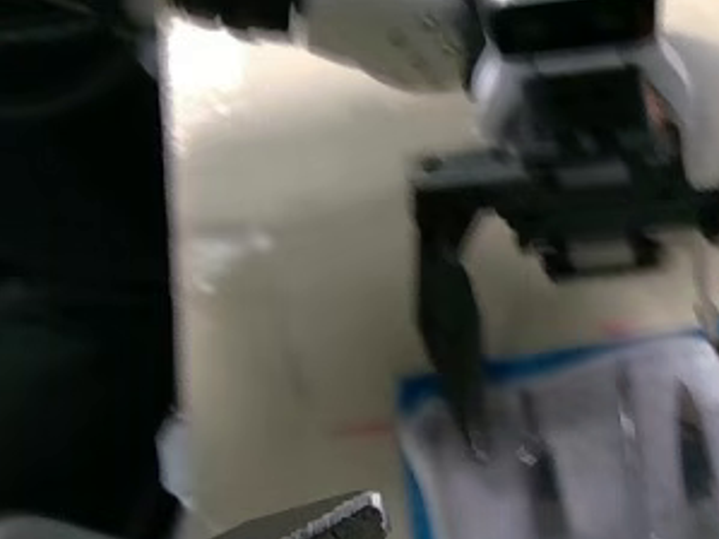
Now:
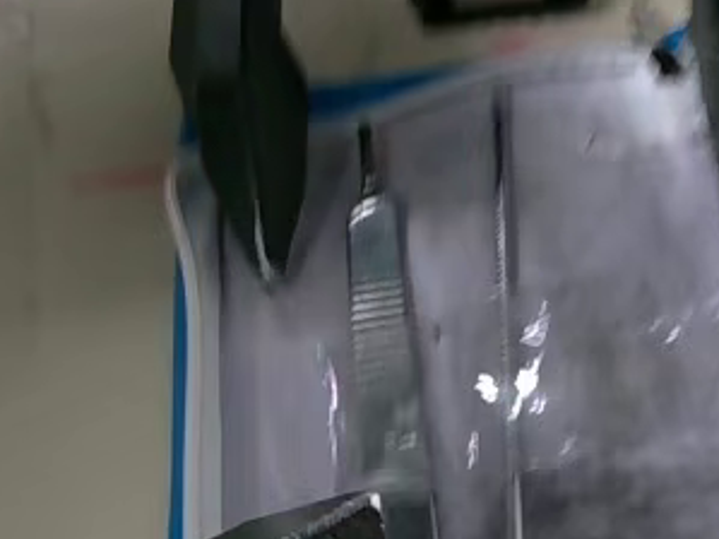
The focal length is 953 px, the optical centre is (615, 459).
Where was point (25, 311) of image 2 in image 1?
hidden
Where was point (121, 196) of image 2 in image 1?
[369, 439]
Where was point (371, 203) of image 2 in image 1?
[538, 451]
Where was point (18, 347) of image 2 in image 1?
out of view
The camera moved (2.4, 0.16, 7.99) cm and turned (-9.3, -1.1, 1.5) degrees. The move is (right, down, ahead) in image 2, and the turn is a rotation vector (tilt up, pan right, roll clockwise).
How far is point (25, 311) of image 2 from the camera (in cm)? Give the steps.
In image 1: hidden, so can't triangulate
Depth ≈ 14.5 cm
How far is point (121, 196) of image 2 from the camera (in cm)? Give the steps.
In image 1: (369, 439)
Lens distortion: small
Without the rotation = (369, 439) rotated by (9.3, 1.1, -1.5) degrees = (382, 289)
Disparity in x = 382 - 121 = 261 px
Pixels from centre = 382 - 615 = -233 px
Depth = (focal length × move right - pixels from centre × move ahead) / disparity = (953 × 2.4 - (-233) × 7.99) / 261 = (2287.2 - (-1861.67)) / 261 = 4148.87 / 261 = 15.9 cm
